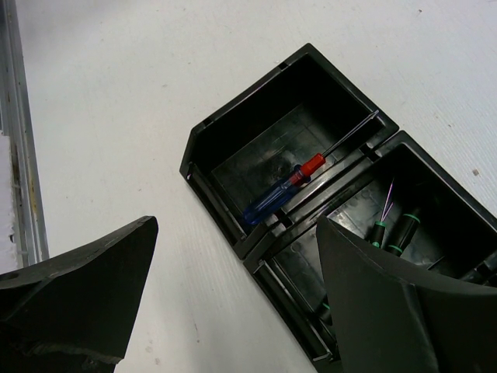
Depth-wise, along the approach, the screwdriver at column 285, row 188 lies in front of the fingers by 11 cm.
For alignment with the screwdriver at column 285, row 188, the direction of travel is right.
